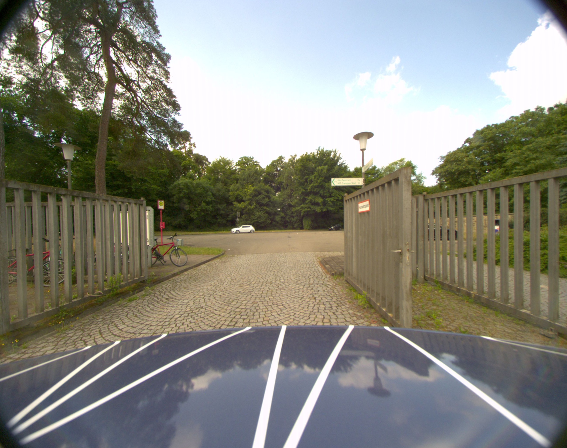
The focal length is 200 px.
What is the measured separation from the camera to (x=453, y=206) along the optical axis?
4.06m

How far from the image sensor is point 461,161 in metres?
38.0

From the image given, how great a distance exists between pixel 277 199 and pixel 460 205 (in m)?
43.1

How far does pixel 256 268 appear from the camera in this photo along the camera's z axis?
795cm

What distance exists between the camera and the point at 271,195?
47.7 metres

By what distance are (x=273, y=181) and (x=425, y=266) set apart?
64022mm

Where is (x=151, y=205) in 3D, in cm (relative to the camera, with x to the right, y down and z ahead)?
(-2839, -443, 4234)

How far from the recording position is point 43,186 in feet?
85.4

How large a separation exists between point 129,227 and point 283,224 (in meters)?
46.9

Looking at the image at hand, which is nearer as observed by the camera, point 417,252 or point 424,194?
point 417,252

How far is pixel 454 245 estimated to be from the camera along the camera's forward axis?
4183 mm

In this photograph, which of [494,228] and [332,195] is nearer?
[494,228]

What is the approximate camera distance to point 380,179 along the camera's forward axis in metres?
52.5

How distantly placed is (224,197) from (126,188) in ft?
67.3

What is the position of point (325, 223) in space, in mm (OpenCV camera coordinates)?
(9976, -793, 49030)

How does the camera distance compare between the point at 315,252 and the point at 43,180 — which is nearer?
the point at 315,252

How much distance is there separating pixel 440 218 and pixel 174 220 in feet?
167

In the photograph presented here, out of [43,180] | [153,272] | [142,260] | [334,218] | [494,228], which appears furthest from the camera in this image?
[334,218]

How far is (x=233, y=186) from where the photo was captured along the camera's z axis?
46901 millimetres

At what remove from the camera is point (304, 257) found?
33.4ft

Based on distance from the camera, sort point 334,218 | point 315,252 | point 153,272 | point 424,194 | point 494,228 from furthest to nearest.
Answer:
point 424,194
point 334,218
point 315,252
point 153,272
point 494,228

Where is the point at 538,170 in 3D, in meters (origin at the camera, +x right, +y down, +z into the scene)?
(31.95, -7.02, 25.02)

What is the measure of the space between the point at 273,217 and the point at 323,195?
1854cm
